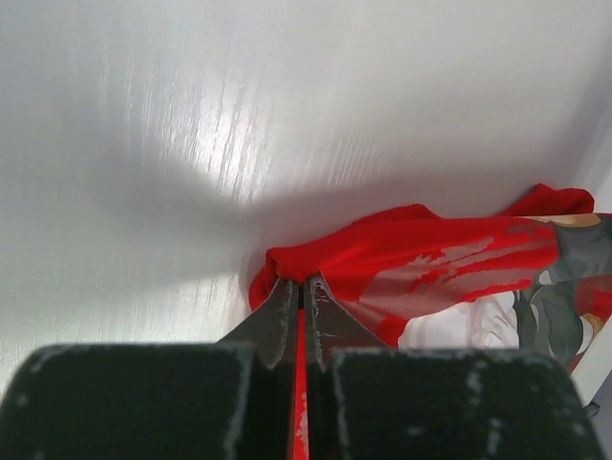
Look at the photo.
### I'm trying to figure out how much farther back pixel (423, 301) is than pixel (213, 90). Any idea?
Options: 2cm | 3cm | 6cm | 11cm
6cm

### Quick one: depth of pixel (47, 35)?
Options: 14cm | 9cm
9cm

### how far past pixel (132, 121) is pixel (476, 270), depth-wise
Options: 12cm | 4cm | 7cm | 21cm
7cm

